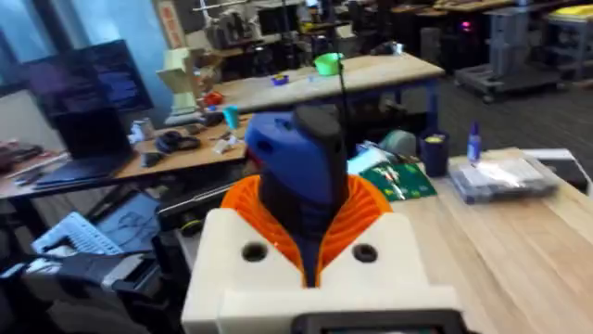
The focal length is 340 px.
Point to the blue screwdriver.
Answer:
(301, 172)

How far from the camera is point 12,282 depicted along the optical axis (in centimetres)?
48.0
